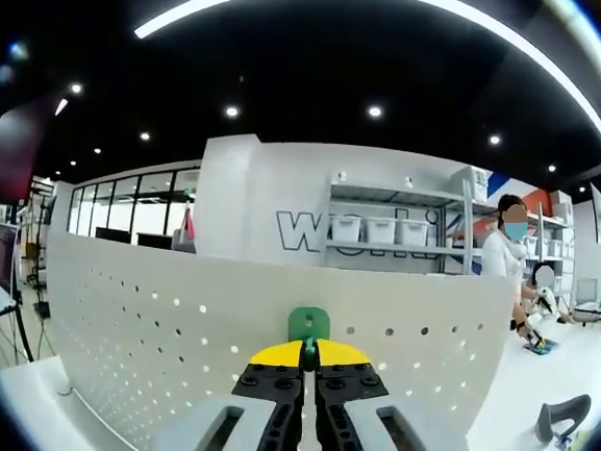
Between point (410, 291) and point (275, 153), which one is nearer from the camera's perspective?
point (410, 291)

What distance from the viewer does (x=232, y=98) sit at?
245.7 cm

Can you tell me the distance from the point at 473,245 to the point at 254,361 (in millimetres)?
2892

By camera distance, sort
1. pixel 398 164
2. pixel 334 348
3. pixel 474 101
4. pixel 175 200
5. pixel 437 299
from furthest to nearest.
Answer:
pixel 175 200
pixel 398 164
pixel 474 101
pixel 437 299
pixel 334 348

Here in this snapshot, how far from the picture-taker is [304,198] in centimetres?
266.6

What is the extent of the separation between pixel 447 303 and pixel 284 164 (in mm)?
2803

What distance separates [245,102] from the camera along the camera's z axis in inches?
99.58

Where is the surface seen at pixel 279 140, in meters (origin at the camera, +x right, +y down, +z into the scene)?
(-0.285, -1.149, 2.800)

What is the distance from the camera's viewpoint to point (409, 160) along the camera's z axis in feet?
8.533

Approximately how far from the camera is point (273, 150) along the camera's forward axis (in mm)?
2826

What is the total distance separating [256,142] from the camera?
272.8 centimetres

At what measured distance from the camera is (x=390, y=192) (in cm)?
208.5

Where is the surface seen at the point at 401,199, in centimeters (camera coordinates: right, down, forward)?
(112.8, -30.5, 228.1)

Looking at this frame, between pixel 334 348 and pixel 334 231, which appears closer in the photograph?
pixel 334 348

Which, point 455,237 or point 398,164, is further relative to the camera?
point 398,164

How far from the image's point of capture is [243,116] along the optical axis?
2775 mm

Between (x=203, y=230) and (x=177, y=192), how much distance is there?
150.6 centimetres

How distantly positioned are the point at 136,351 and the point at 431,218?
295.2 centimetres

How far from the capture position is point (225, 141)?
2.653 meters

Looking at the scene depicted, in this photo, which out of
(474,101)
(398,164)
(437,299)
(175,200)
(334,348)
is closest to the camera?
(334,348)

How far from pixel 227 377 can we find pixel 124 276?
133mm

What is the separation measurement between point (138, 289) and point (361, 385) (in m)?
0.191

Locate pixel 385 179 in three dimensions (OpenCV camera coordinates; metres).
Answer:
(1.069, -0.590, 2.596)
